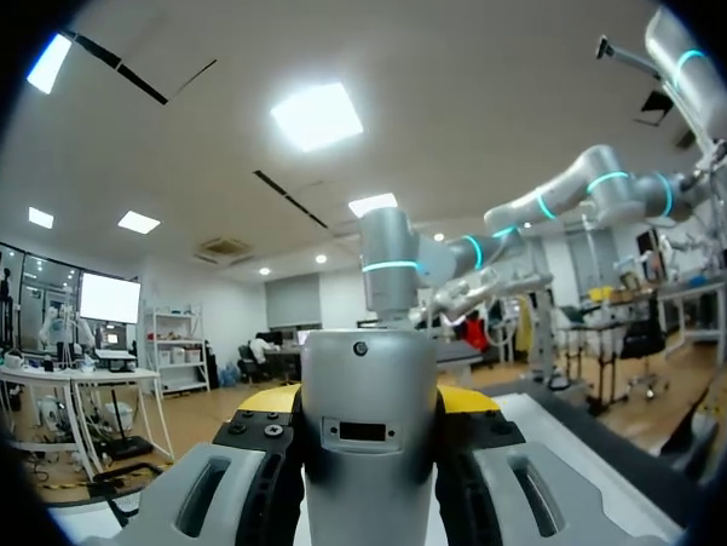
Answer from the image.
Query: the depth at the spot at pixel (290, 262)?
Result: about 4.96 meters
Query: Estimate the distance between the camera and the probe at (368, 464).
Result: about 0.06 meters
Query: Let me know the depth of the spot at pixel (394, 90).
Result: about 1.62 meters
Query: Give me the depth of the spot at pixel (248, 323).
Result: about 5.35 meters
